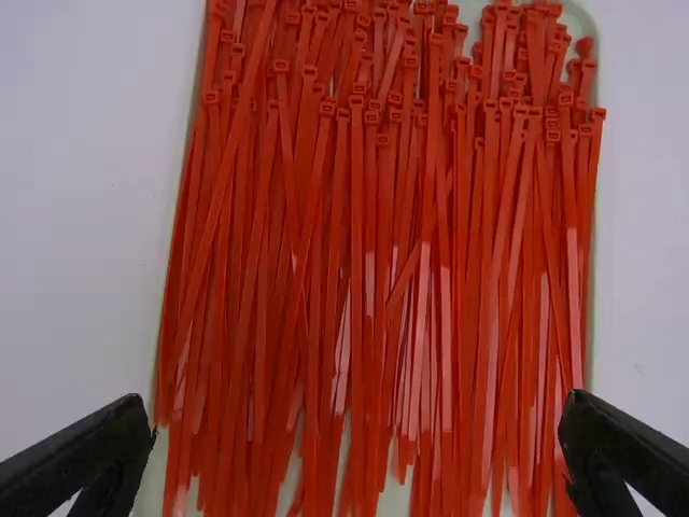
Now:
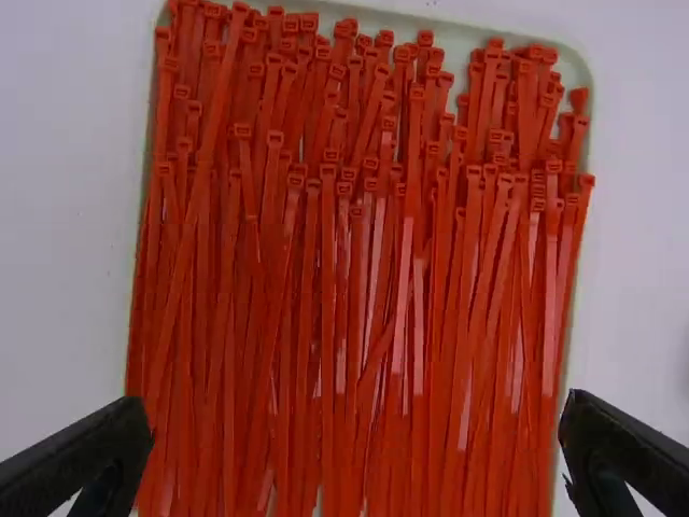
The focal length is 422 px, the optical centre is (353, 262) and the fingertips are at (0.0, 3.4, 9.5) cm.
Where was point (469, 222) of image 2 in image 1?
[488, 151]
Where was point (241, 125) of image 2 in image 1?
[279, 60]
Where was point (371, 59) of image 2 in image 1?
[394, 13]
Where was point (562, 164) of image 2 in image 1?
[573, 98]
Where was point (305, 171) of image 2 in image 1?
[335, 102]
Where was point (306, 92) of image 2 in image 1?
[336, 39]
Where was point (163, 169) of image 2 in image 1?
[209, 96]
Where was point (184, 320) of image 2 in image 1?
[221, 243]
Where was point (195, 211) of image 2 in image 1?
[235, 139]
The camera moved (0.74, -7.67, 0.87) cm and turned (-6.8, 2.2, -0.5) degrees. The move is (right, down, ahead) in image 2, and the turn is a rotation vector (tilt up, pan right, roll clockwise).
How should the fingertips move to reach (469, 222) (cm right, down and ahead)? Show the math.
In image 1: (488, 151)
Lens distortion: small
With the camera's turn undone = (488, 151) rotated by (6.8, -2.2, 0.5) degrees = (476, 98)
Disparity in y = 98 - 222 = -124 px
Pixels from centre = 98 - 262 = -164 px
Depth = (focal length * move down - pixels from centre * move ahead) / disparity = (422 * (-7.67) - (-164) * 0.87) / (-124) = (-3236.74 - (-142.68)) / (-124) = -3094.06 / (-124) = 25.0 cm
Right of the camera = (x - centre x) * depth / focal length = (469 - 353) * 25.0 / 422 = 6.9 cm
Down from the camera = (y - centre y) * depth / focal length = (222 - 262) * 25.0 / 422 = -2.4 cm
Offset = (right, down, depth) - fingertips = (6.9, -2.4, 25.0) - (0.0, 3.4, 9.5) = (6.9, -5.8, 15.5) cm
If I closed now, would that point be between the fingertips? no
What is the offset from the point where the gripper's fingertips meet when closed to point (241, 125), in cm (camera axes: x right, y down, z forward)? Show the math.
In image 1: (279, 60)
Lens distortion: small
With the camera's turn undone = (279, 60) rotated by (6.8, -2.2, 0.5) degrees = (259, -8)
Disparity in y = -8 - 125 = -133 px
Pixels from centre = -8 - 262 = -270 px
Depth = (focal length * move down - pixels from centre * move ahead) / disparity = (422 * (-7.67) - (-270) * 0.87) / (-133) = (-3236.74 - (-234.9)) / (-133) = -3001.84 / (-133) = 22.6 cm
Right of the camera = (x - centre x) * depth / focal length = (241 - 353) * 22.6 / 422 = -6.0 cm
Down from the camera = (y - centre y) * depth / focal length = (125 - 262) * 22.6 / 422 = -7.3 cm
Offset = (right, down, depth) - fingertips = (-6.0, -7.3, 22.6) - (0.0, 3.4, 9.5) = (-6.0, -10.7, 13.1) cm
If I closed now, would that point be between the fingertips? no
